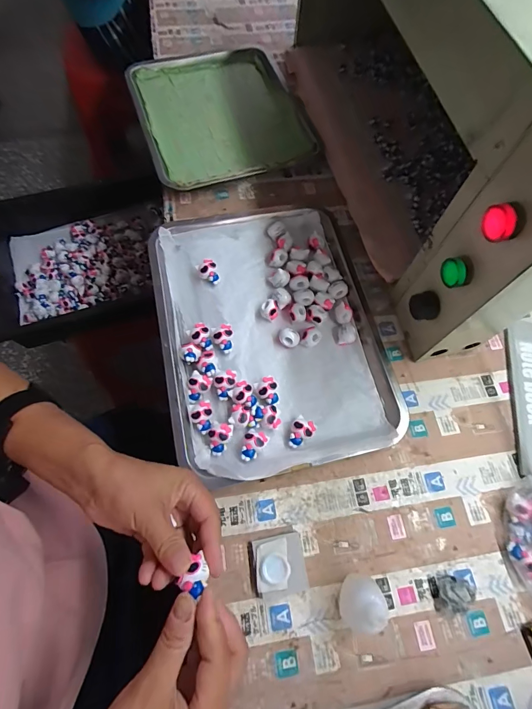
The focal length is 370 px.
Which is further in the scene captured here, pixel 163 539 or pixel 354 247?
pixel 354 247

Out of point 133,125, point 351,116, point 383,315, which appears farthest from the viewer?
point 133,125

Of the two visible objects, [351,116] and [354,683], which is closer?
[354,683]

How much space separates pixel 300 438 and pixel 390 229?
33.0 cm

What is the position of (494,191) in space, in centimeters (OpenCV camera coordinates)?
(18.2, -13.0, 29.3)

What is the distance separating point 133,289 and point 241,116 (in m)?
0.366

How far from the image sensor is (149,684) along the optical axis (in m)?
0.244

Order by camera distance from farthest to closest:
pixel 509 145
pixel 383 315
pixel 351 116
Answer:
pixel 351 116
pixel 383 315
pixel 509 145

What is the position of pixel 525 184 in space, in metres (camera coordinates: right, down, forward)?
(0.187, -0.122, 0.264)

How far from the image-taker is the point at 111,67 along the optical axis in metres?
0.955

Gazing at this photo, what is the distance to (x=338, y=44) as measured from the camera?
697 millimetres

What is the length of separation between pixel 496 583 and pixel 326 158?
23.24 inches

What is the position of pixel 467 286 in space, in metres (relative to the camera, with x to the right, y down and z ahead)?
(0.190, -0.065, 0.349)

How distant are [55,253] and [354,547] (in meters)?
0.771

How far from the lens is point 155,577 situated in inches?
11.36

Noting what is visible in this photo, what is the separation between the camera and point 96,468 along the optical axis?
0.308 metres

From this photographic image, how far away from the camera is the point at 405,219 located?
0.531 m

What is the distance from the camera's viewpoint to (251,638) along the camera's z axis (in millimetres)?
353

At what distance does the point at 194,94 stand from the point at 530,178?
24.06 inches

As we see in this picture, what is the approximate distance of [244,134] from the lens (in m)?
0.597

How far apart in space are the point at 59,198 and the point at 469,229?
2.653 feet

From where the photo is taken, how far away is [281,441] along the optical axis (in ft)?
1.367

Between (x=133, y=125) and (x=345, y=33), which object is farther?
(x=133, y=125)
